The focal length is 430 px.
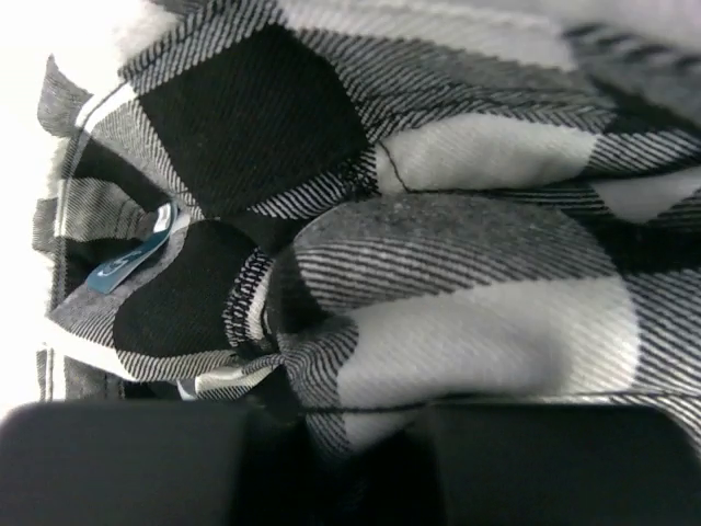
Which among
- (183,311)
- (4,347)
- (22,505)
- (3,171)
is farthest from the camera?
(4,347)

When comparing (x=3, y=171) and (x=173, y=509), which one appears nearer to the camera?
(x=173, y=509)

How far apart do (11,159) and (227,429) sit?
0.200 m

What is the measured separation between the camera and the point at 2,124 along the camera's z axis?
0.558 feet

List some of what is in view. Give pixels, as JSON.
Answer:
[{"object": "checked shirt", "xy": [460, 319]}]

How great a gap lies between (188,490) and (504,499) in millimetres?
25

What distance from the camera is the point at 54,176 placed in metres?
0.151

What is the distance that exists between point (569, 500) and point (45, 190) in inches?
7.20

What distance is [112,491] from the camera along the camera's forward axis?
3.0 centimetres

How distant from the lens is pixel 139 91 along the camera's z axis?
74 millimetres

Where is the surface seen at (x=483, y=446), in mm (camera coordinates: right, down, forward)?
(11, 16, 37)

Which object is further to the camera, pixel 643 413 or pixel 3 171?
pixel 3 171

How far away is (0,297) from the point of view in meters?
0.223

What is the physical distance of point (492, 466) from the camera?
3.6 cm

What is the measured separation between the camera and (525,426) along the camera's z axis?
33 mm

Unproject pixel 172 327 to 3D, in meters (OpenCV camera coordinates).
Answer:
(-0.044, 0.014, 0.104)

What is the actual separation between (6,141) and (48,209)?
46 millimetres

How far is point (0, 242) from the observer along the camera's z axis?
0.204 meters
